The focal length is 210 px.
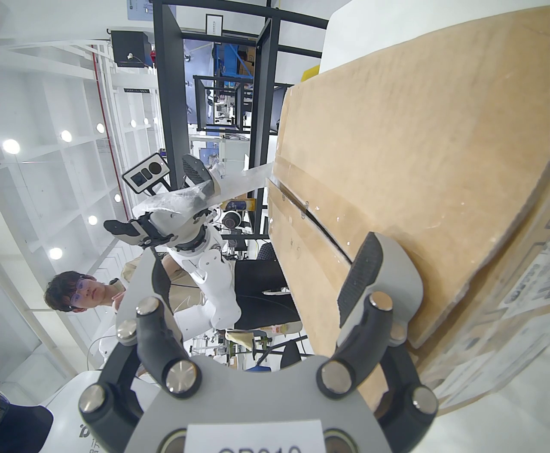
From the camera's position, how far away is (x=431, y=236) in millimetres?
80

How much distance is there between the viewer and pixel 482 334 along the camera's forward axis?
0.259 ft

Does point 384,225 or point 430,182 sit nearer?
point 430,182

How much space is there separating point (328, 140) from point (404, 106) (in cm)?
6.9

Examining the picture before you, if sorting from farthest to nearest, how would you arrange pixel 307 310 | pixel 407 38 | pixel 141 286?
pixel 407 38
pixel 307 310
pixel 141 286

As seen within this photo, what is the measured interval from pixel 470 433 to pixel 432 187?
29.5cm

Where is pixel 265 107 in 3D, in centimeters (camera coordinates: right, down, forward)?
(-1.3, -41.5, 70.0)

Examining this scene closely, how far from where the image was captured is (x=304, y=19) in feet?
2.013

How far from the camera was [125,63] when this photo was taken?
3.072 metres

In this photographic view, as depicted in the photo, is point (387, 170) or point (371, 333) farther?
point (387, 170)

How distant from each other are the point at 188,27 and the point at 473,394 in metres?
4.584

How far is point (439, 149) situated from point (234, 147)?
3969mm

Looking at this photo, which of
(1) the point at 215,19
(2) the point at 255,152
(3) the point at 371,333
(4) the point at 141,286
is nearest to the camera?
(3) the point at 371,333

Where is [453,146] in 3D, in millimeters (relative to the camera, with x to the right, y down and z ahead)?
(69, -30, 72)

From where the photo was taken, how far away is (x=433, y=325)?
0.255ft

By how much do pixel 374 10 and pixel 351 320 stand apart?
0.496 meters

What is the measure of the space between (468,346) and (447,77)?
0.109 meters

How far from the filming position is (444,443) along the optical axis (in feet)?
0.707

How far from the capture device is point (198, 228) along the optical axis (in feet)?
1.055

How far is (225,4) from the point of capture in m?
0.570

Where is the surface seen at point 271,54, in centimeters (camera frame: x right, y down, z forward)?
(0.7, -55.6, 63.1)

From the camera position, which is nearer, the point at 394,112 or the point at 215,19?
the point at 394,112

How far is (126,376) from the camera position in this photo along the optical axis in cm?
7.2
